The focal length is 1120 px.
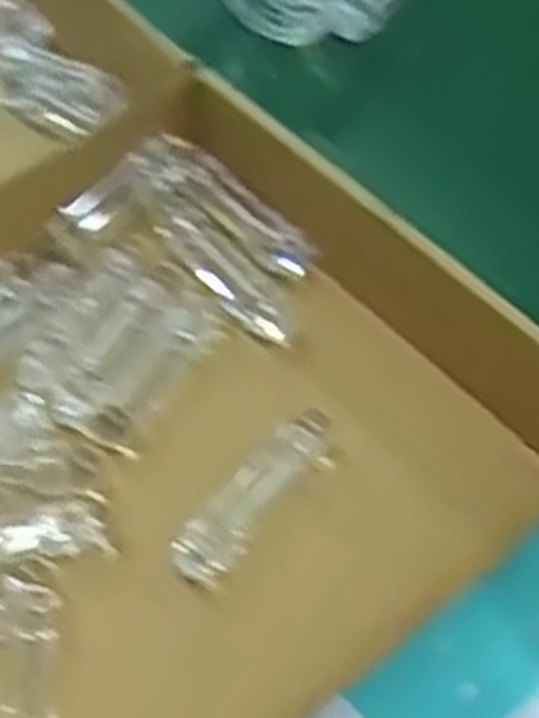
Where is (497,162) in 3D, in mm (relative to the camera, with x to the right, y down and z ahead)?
(194, -165, 1024)

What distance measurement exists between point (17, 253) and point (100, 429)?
10.6cm

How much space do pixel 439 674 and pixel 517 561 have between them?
55 mm

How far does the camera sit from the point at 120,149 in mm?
564

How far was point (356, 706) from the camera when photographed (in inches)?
16.66

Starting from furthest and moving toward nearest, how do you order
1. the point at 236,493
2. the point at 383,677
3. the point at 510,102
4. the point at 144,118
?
1. the point at 510,102
2. the point at 144,118
3. the point at 236,493
4. the point at 383,677

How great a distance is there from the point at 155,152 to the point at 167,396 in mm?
132

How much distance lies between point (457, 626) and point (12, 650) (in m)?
0.178

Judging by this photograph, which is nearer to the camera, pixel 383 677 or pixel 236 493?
pixel 383 677

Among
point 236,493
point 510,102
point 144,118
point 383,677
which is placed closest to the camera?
point 383,677

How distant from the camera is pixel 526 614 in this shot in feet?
1.455

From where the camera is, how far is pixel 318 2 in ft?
2.163

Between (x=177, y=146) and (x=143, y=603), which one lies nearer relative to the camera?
(x=143, y=603)

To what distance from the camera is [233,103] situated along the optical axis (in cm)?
57.3

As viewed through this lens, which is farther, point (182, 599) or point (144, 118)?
point (144, 118)

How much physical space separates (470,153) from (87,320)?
0.582 meters

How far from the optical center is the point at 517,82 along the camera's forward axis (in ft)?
3.275

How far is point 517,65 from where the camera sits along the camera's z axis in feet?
3.254

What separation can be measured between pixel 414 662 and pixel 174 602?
102 millimetres

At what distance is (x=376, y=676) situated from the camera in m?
0.431

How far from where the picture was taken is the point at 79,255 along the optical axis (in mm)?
553

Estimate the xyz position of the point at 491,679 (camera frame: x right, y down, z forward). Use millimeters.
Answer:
(88, 126, 436)

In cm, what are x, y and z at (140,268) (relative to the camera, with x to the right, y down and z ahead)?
(-6.3, -4.2, 54.7)
